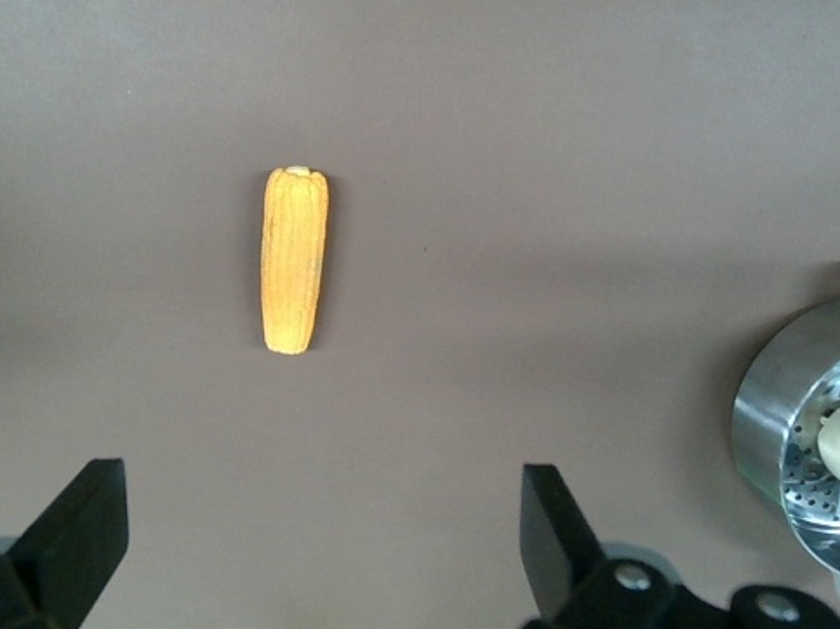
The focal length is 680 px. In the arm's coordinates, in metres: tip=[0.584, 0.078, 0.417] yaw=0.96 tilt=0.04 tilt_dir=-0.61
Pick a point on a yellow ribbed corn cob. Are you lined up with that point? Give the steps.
Yellow ribbed corn cob: pixel (294, 216)
Spot straight below the gripper: (357, 231)
Offset right in the picture: about -0.048 m
Offset up in the picture: about 0.019 m
Picture right, in the arm's axes = (cos(yaw), sin(yaw)) = (cos(0.96), sin(0.96)) = (0.574, 0.819)
Picture up, in the arm's axes = (-sin(yaw), cos(yaw)) = (-0.819, 0.574)
Move = offset right * picture right + offset up * picture up = -0.048 * (0.574, 0.819) + 0.019 * (-0.819, 0.574) = (-0.043, -0.028) m
Target = tip + move = (0.584, 0.078) + (-0.043, -0.028) = (0.541, 0.050) m
Distance to move = sqrt((-0.043)^2 + (-0.028)^2) = 0.051 m
Lined up (within 0.02 m)? 0.051 >= 0.02, so no
